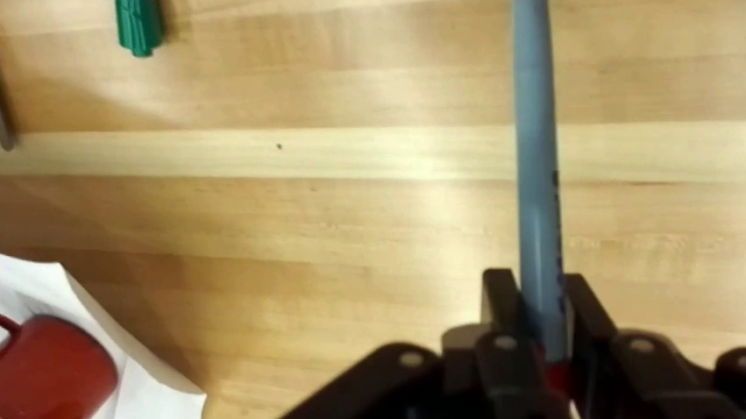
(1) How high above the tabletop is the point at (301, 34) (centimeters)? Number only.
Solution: 0.0
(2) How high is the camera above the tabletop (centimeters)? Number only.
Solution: 24.7
